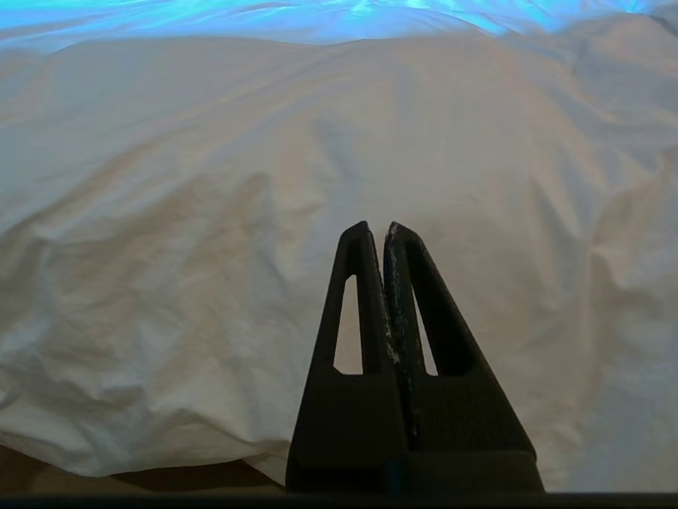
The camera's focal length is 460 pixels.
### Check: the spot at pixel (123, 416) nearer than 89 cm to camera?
yes

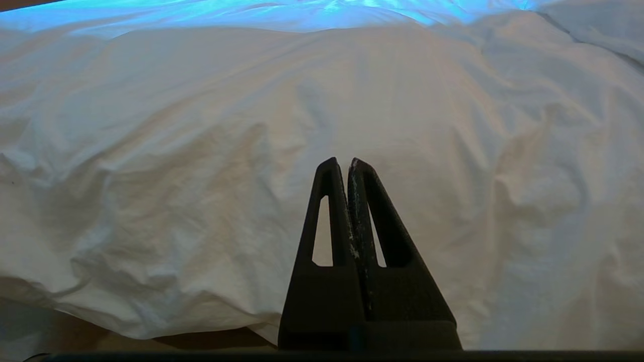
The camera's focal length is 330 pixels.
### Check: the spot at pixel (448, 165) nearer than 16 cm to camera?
no

